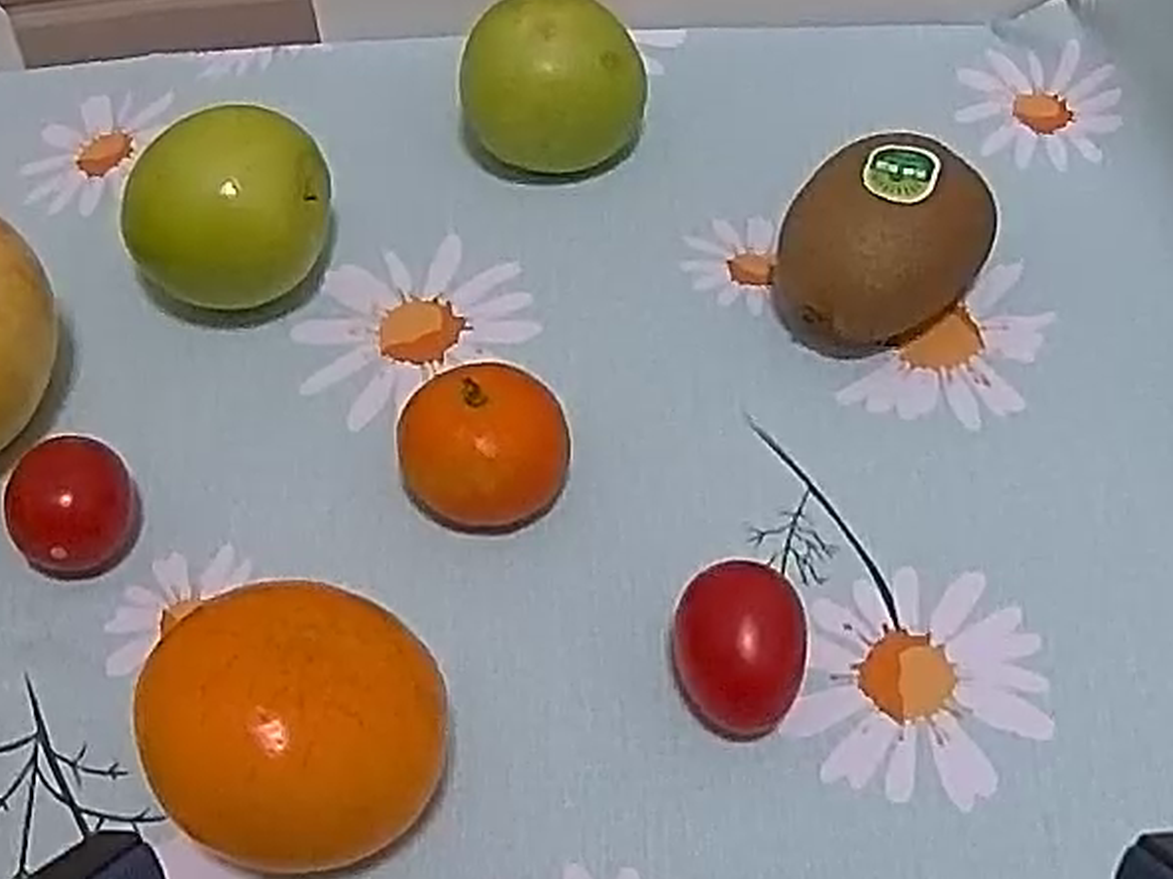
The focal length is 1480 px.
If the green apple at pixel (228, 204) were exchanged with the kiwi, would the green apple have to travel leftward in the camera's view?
no

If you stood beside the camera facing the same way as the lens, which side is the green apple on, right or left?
left

